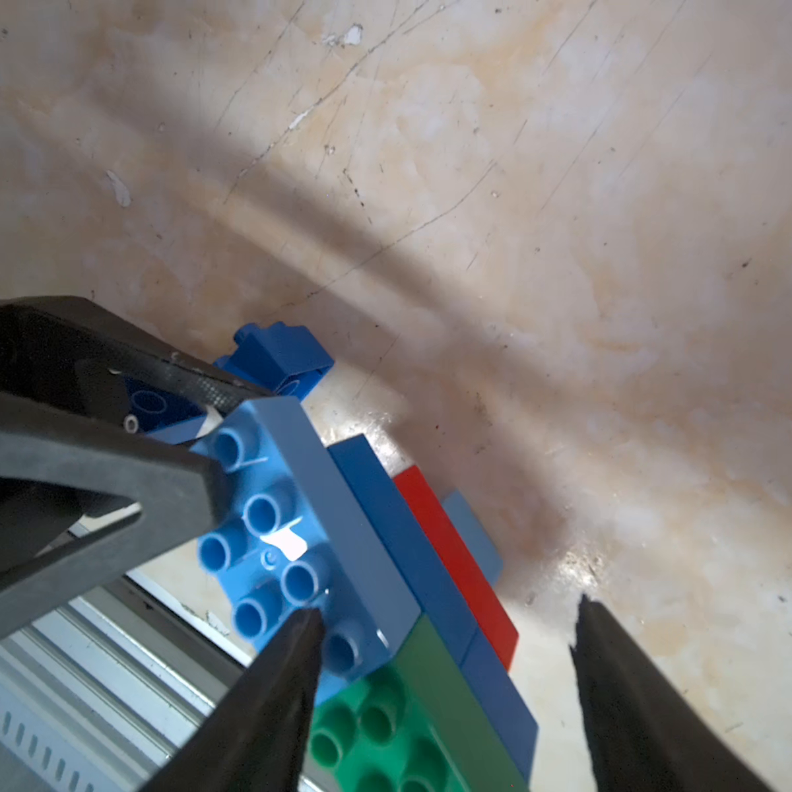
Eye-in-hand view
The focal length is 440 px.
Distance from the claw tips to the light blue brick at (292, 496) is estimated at 2 inches.
